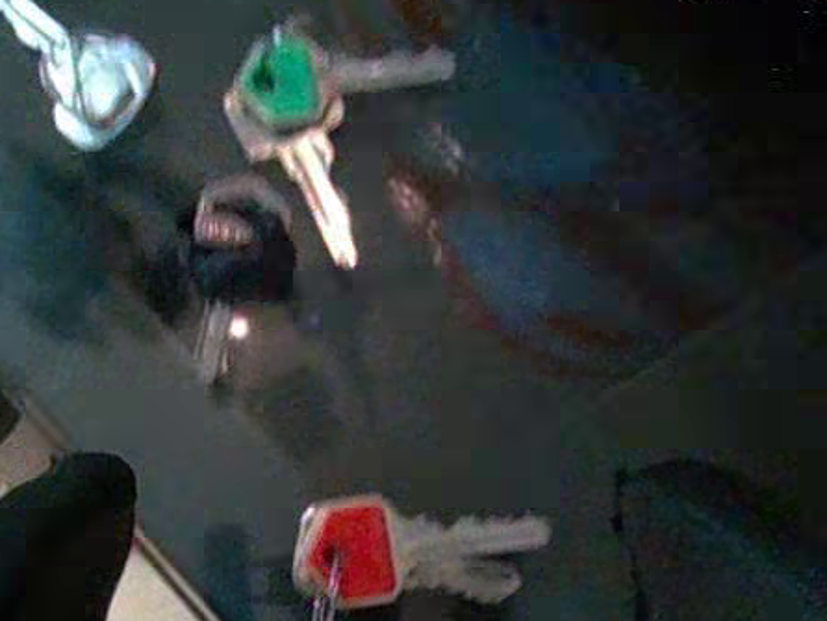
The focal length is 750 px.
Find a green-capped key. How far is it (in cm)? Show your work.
Location: (279, 76)
Edges: (268, 38), (289, 129)
Span in pixels = sqrt((289 - 268)^2 + (129 - 38)^2) = 93 px
Actual span ≈ 2.2 cm
Distance from the camera = focal length * actual span / span in pixels = 750 * 2.2 / 93 = 17.7 cm
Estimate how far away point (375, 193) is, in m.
0.176
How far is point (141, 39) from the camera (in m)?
0.187
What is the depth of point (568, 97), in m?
0.178
